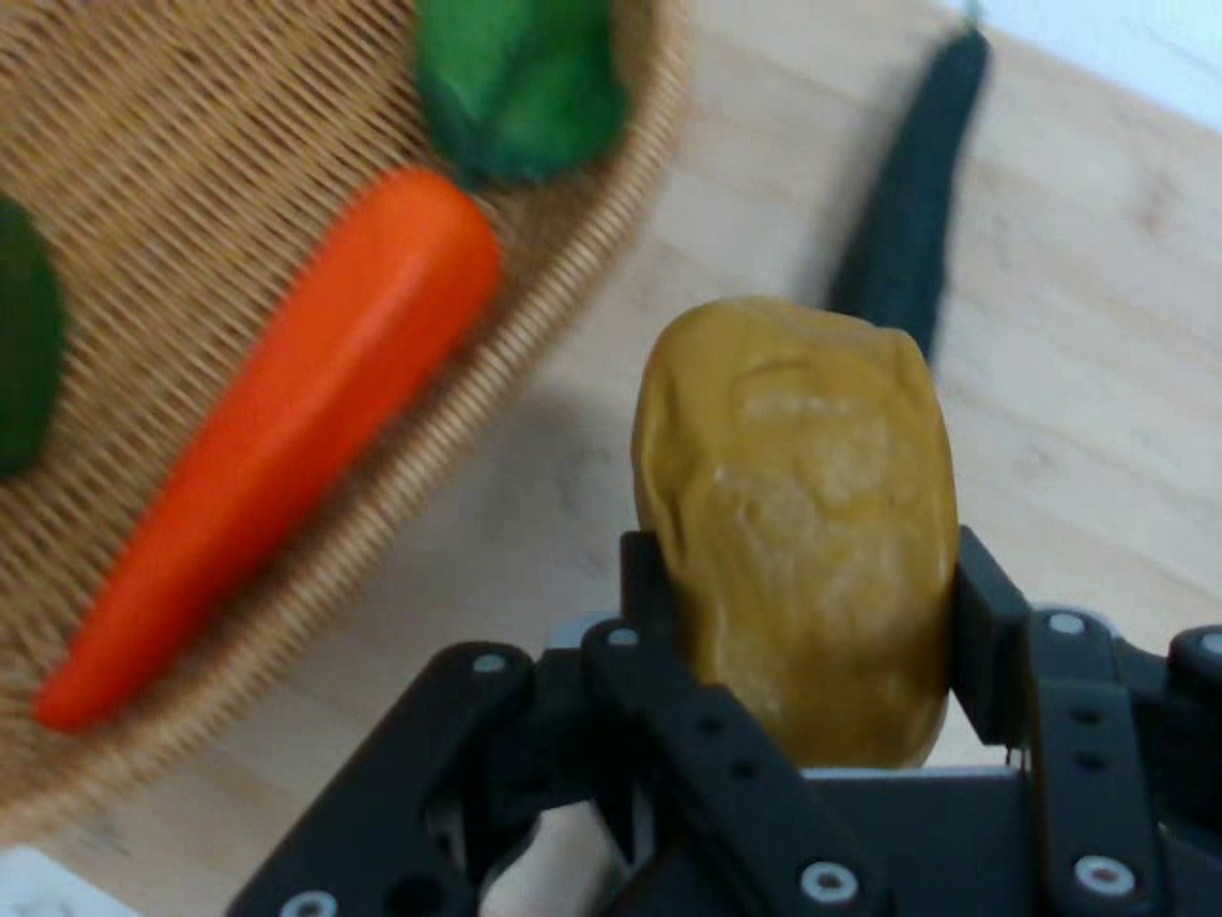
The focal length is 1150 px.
Query: Give your best guess for how wide the carrot is. (in centimeters)
Result: 3.6 cm
Query: Who's farther from the camera here, the carrot or the yellow-brown potato?
Result: the carrot
Query: Tell me the actual length of the carrot. (in centimeters)
Result: 16.5 cm
Query: Estimate the camera's range to the basket. (in centimeters)
Result: 35.8 cm
